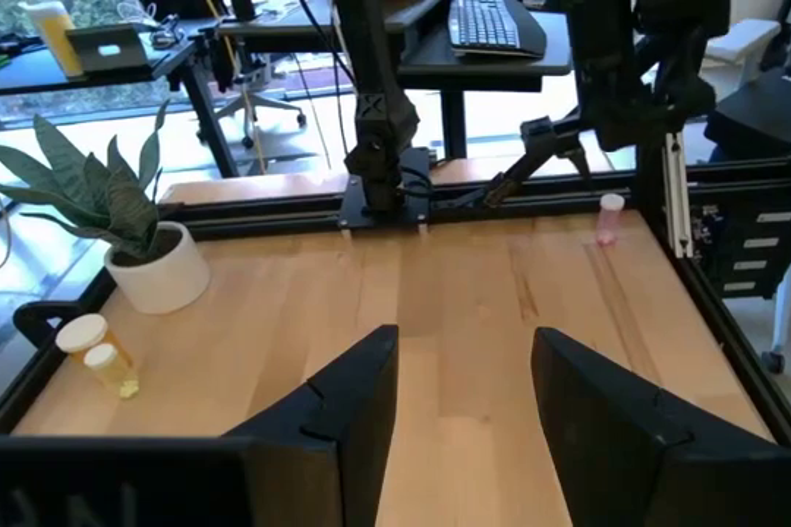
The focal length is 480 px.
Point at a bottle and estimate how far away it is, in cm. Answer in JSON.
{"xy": [106, 363], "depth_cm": 45.6}
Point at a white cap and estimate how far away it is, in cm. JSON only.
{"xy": [84, 331], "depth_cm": 47.6}
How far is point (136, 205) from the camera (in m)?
0.50
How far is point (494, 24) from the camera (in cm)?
105.4
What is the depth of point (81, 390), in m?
0.51
